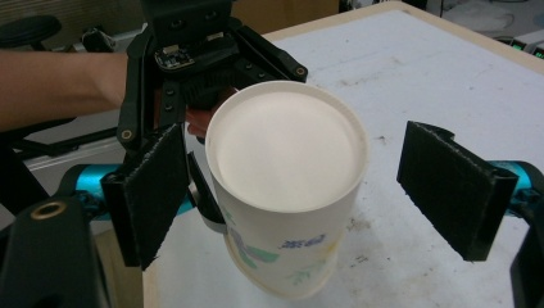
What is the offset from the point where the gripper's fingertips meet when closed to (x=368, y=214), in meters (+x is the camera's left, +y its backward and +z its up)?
(-0.078, -0.136, -0.048)

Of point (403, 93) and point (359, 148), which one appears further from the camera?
point (403, 93)

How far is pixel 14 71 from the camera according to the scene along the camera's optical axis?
268 millimetres

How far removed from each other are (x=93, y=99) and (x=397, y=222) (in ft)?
1.023

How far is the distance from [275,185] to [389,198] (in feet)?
0.681

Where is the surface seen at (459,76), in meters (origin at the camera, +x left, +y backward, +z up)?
(-0.257, -0.377, 0.105)

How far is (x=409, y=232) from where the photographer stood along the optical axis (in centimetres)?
23.3

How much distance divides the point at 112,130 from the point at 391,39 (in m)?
1.410

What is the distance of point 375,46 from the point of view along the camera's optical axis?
1.512 feet

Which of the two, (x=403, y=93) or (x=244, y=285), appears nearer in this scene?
(x=244, y=285)

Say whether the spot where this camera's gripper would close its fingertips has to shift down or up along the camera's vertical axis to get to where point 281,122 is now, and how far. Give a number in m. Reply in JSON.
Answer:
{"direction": "up", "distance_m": 0.017}

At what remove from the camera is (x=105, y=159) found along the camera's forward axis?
129.1cm

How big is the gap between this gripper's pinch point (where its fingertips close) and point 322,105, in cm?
2.8

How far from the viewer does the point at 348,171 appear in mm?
86

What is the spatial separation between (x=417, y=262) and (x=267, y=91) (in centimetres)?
19.4

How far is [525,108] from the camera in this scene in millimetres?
319

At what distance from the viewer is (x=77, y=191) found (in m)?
0.077

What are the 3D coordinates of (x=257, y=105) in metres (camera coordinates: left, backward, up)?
(0.005, -0.099, 0.017)

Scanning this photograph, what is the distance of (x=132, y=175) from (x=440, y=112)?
0.358 m

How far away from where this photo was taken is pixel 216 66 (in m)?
0.170

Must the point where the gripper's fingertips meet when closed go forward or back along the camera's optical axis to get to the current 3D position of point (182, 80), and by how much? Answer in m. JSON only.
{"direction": "forward", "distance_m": 0.052}

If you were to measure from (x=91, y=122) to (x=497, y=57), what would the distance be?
171.5cm

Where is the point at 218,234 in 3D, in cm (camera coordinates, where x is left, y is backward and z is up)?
(4.8, -25.4, -7.4)

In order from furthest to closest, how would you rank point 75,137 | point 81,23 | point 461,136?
point 81,23, point 75,137, point 461,136

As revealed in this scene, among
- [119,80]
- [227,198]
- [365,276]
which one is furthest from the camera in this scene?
[119,80]

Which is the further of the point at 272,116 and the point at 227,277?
the point at 227,277

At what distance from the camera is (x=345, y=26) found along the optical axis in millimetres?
528
